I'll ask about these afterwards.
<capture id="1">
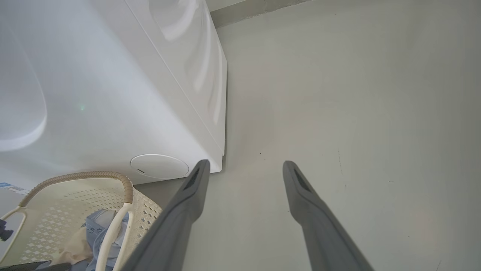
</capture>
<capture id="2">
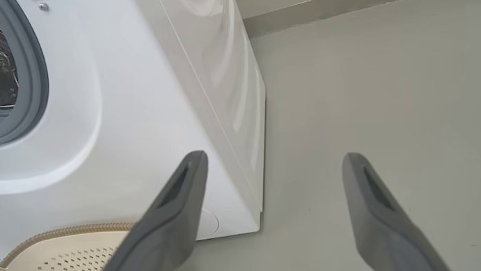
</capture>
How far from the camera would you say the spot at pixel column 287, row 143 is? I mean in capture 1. 39.6 cm.
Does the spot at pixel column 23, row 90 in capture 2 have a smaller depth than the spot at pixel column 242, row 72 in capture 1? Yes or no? Yes.
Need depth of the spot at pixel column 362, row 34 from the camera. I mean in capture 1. 54.1 cm.
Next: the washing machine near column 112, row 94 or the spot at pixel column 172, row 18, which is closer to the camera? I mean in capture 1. The washing machine near column 112, row 94.
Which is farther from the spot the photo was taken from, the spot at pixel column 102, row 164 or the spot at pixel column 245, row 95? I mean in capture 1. The spot at pixel column 245, row 95.
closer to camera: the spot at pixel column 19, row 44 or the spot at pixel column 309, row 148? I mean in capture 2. The spot at pixel column 19, row 44.
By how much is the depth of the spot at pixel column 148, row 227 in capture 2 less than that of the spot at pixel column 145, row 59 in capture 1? 11.7 cm.
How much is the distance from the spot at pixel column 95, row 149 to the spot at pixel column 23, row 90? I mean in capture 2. 10.7 cm.
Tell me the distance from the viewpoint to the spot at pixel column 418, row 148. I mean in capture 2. 58.8 cm.
